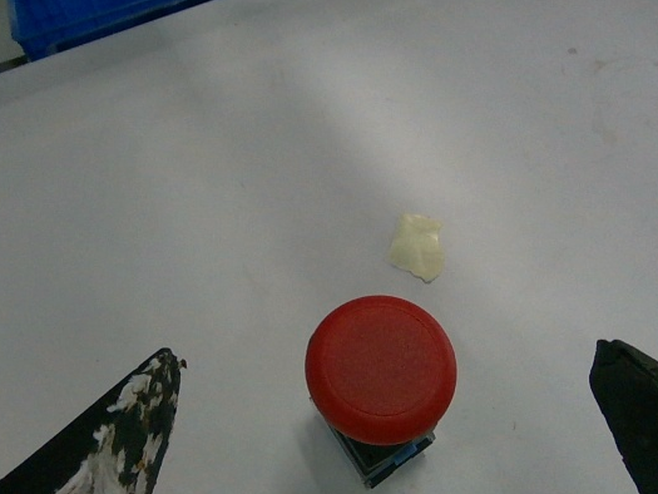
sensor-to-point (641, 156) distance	25.2 centimetres
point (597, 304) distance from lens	20.7 centimetres
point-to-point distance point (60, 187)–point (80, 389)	11.2 centimetres
